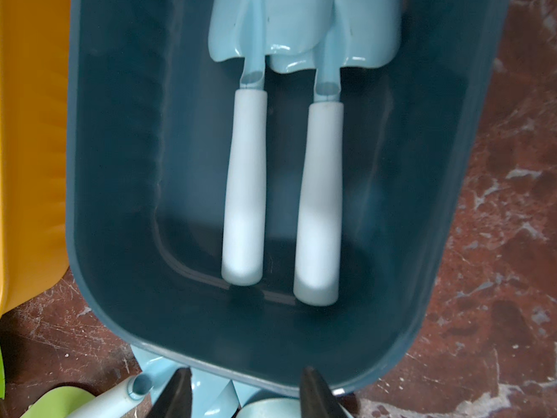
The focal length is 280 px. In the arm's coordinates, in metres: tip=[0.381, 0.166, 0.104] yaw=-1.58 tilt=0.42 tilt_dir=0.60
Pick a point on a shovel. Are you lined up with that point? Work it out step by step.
Shovel: pixel (361, 40)
Spot straight below the gripper: (282, 283)
Gap right in the image ≈ 0.039 m
Gap up in the image ≈ 0.123 m
Image right, in the arm's axes = (cos(yaw), sin(yaw)) = (cos(-1.58), sin(-1.58)) = (-0.009, -1.000)
Image up, in the arm's axes = (-sin(yaw), cos(yaw)) = (1.000, -0.009)
Move = gap right * image right + gap up * image up = 0.039 * (-0.009, -1.000) + 0.123 * (1.000, -0.009) = (0.123, -0.040) m
Target = tip + move = (0.381, 0.166) + (0.123, -0.040) = (0.504, 0.126) m
Distance to move = sqrt(0.123^2 + (-0.040)^2) = 0.129 m
Lined up (within 0.02 m)? 0.129 >= 0.02, so no
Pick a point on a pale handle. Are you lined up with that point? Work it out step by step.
Pale handle: pixel (313, 285)
Spot straight below the gripper: (282, 283)
Gap right in the image ≈ 0.020 m
Gap up in the image ≈ 0.008 m
Image right, in the arm's axes = (cos(yaw), sin(yaw)) = (cos(-1.58), sin(-1.58)) = (-0.009, -1.000)
Image up, in the arm's axes = (-sin(yaw), cos(yaw)) = (1.000, -0.009)
Move = gap right * image right + gap up * image up = 0.020 * (-0.009, -1.000) + 0.008 * (1.000, -0.009) = (0.008, -0.020) m
Target = tip + move = (0.381, 0.166) + (0.008, -0.020) = (0.389, 0.146) m
Distance to move = sqrt(0.008^2 + (-0.020)^2) = 0.022 m
Lined up (within 0.02 m)? 0.022 >= 0.02, so no
